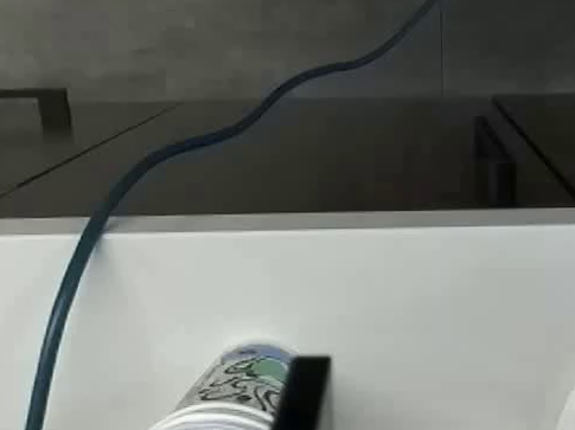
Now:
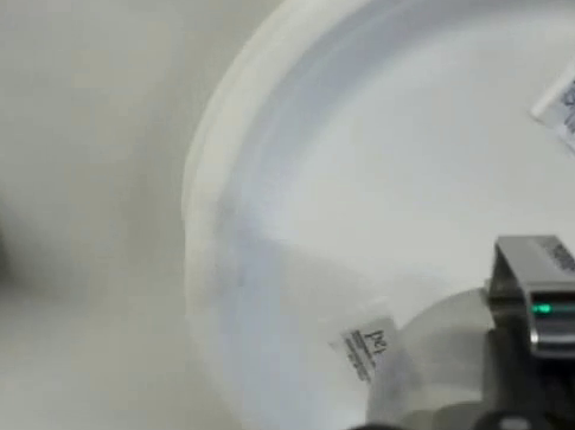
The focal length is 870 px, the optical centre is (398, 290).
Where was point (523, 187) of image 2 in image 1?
out of view
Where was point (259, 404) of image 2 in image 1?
out of view
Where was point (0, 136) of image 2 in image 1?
out of view
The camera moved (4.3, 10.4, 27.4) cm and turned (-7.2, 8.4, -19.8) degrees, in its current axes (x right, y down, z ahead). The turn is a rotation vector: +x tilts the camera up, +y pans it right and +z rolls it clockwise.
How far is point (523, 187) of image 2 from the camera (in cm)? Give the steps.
Match in image 1: out of view, so can't triangulate
Depth by eye ≈ 28.5 cm
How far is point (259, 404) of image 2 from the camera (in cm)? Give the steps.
Match in image 1: out of view, so can't triangulate
Depth by eye ≈ 30.2 cm
